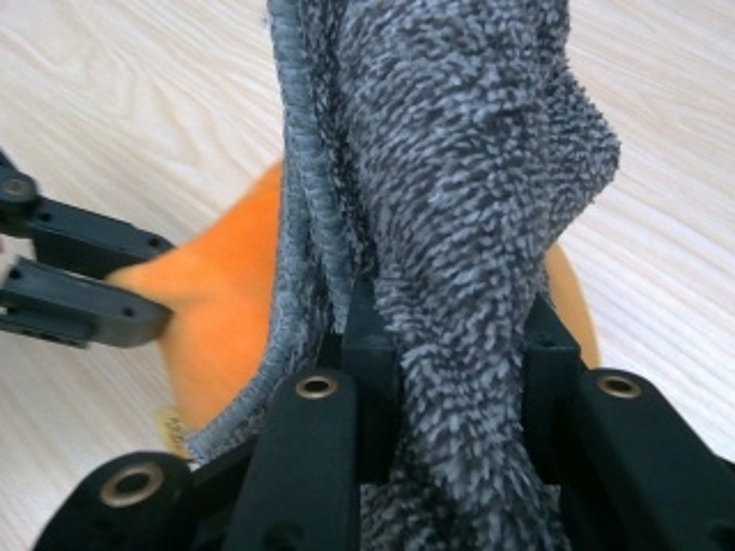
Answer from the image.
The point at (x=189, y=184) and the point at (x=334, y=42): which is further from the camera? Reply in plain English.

The point at (x=189, y=184) is further away.

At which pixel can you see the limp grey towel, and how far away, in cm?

(x=451, y=150), 7.7 cm

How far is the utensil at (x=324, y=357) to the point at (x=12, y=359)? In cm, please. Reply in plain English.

The camera can't see the utensil from here.

